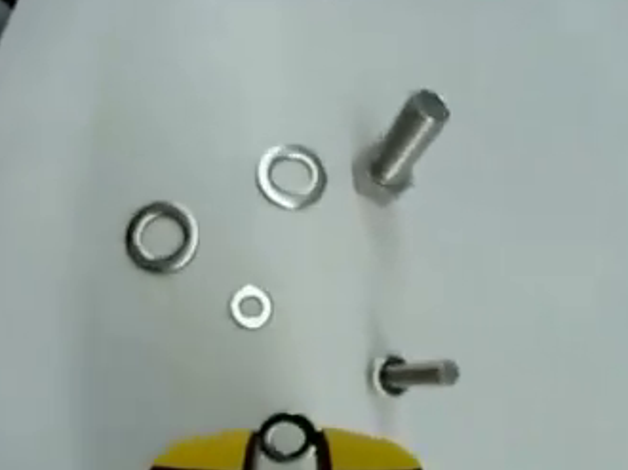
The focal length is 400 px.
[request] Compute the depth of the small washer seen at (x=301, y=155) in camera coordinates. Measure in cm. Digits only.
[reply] 20.8
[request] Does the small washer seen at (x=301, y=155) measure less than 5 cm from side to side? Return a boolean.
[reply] True
